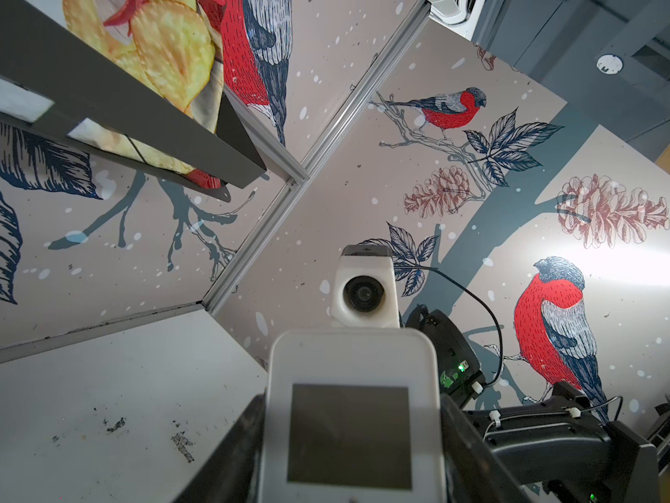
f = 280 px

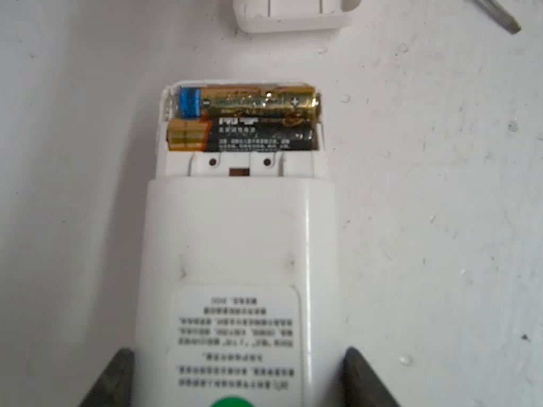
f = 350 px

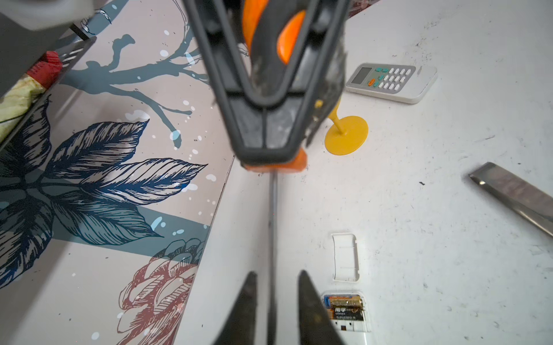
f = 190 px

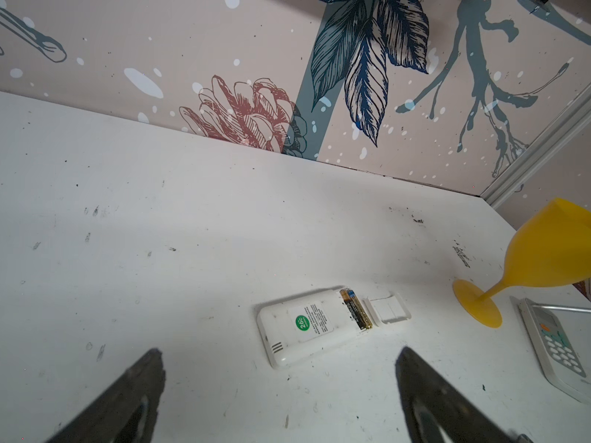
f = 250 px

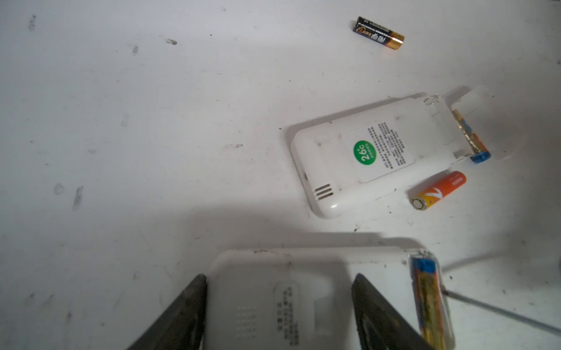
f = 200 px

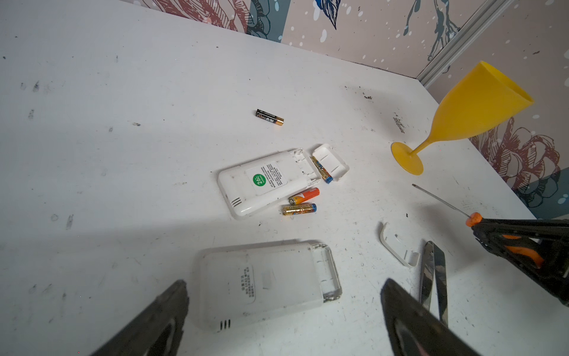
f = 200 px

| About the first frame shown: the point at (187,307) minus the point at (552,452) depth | 46.2 cm |
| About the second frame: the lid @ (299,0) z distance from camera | 16.1 cm |
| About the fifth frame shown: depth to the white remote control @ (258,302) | 8.9 cm |
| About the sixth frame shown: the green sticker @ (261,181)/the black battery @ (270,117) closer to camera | the green sticker |
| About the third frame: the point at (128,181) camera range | 39.7 cm |
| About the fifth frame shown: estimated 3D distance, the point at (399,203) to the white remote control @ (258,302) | 10.8 cm |
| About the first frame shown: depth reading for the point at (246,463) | 6.8 cm |
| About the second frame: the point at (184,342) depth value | 8.7 cm |
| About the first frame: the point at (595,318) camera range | 62.9 cm |
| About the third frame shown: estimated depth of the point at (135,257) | 39.0 cm |
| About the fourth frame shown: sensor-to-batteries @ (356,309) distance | 29.4 cm |
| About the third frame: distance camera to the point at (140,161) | 41.7 cm |
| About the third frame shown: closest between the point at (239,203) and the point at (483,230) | the point at (483,230) |
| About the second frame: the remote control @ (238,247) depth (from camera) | 9.1 cm |
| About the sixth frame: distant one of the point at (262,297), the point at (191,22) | the point at (191,22) |
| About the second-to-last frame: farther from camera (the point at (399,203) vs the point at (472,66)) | the point at (472,66) |
